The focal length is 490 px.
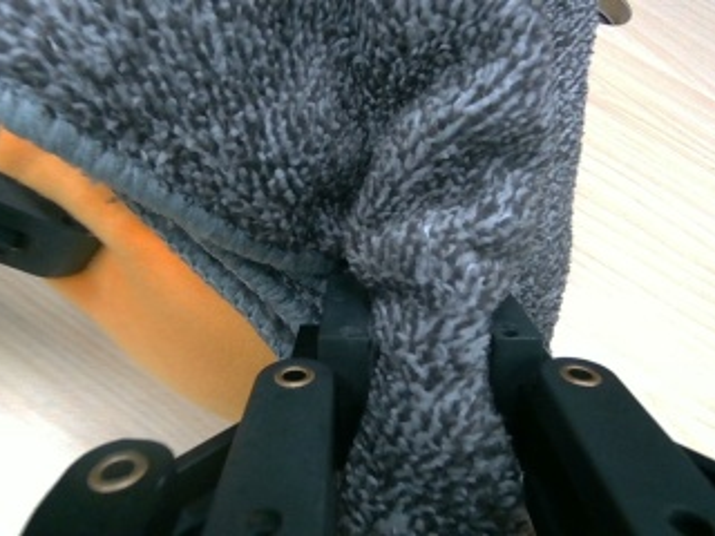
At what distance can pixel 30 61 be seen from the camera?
0.217ft

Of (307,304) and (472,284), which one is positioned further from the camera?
(307,304)

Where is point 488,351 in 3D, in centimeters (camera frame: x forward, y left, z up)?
(7.7, -2.1, -1.3)

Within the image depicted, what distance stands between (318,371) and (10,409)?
146 mm

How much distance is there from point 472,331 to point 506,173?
2.6 centimetres

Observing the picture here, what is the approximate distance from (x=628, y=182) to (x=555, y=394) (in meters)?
0.239

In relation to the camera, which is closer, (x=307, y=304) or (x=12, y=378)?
(x=307, y=304)

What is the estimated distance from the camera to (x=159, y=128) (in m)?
0.075

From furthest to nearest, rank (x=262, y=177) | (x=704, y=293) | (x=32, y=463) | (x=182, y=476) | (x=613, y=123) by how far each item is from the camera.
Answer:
1. (x=613, y=123)
2. (x=704, y=293)
3. (x=32, y=463)
4. (x=262, y=177)
5. (x=182, y=476)

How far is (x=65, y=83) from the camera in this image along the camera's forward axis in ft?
0.222

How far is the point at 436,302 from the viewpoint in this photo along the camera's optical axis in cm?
7.7

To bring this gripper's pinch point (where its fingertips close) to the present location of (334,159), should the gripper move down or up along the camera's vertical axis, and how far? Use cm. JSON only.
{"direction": "up", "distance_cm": 2.5}

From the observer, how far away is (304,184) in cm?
8.5

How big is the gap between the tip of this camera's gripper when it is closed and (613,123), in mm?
237

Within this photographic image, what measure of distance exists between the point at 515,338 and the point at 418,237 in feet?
0.072

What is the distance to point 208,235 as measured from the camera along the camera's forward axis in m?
0.086

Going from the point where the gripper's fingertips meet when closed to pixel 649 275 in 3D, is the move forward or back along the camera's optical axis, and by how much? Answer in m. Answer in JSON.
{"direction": "forward", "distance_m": 0.123}

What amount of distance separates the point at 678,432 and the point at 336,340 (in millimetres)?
195

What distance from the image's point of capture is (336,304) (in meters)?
0.086

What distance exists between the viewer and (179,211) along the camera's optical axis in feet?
0.265

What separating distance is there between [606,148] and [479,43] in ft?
0.775

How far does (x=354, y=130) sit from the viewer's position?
0.084 metres

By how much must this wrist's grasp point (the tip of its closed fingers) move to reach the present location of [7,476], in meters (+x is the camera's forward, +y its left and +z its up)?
(0.042, 0.121, -0.060)

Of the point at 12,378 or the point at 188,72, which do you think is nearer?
the point at 188,72

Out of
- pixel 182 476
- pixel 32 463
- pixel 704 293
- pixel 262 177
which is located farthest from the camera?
pixel 704 293

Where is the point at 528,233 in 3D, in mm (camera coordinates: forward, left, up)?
(78, -28, 6)

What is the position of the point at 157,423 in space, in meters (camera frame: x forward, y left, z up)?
(0.169, 0.069, -0.054)
